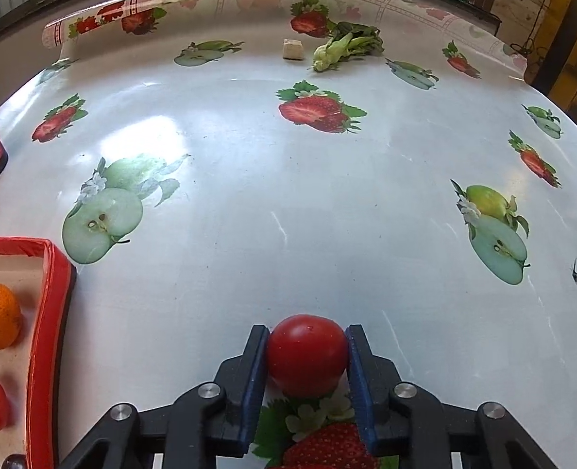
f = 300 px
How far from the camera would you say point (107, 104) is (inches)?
9.5 in

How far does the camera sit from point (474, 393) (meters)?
0.115 m

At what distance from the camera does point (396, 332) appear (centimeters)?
13.4 cm

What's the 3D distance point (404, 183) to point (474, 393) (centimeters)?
14.2 cm

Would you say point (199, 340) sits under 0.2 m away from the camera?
yes

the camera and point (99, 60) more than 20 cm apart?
yes

